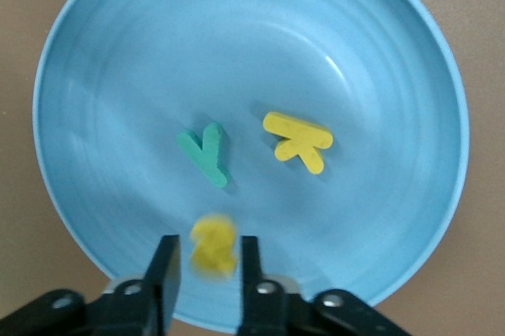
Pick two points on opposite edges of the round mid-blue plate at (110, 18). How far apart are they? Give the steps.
Actual size ≈ 19.6 cm
Edges: (38, 160), (461, 77)
Size in pixels = √((461 − 38)² + (160 − 77)²) = 431 px
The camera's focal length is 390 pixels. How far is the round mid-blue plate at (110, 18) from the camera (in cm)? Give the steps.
Depth = focal length × actual size ÷ size in pixels = 390 × 19.6 ÷ 431 = 17.7 cm
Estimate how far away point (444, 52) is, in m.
0.15
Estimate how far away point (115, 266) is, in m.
0.20
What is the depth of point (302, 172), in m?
0.19
